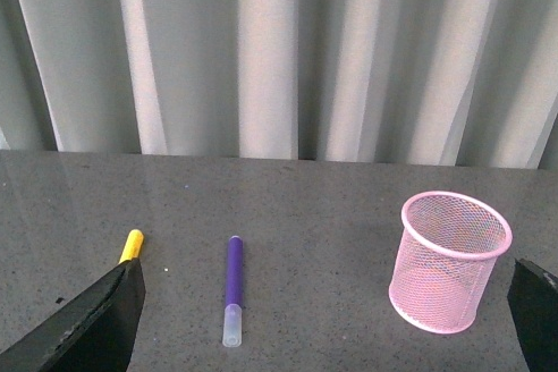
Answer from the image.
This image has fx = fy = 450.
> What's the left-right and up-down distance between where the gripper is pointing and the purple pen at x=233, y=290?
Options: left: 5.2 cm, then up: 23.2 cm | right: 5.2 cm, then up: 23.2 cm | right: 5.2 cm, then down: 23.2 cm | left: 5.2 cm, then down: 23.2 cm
left: 5.2 cm, then down: 23.2 cm
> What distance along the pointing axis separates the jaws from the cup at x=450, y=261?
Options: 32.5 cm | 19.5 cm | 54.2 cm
19.5 cm
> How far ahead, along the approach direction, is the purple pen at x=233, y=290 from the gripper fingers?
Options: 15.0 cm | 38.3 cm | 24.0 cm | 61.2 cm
24.0 cm
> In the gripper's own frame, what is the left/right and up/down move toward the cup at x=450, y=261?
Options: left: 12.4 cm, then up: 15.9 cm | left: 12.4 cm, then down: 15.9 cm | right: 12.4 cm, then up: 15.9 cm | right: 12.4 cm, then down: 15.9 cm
right: 12.4 cm, then down: 15.9 cm
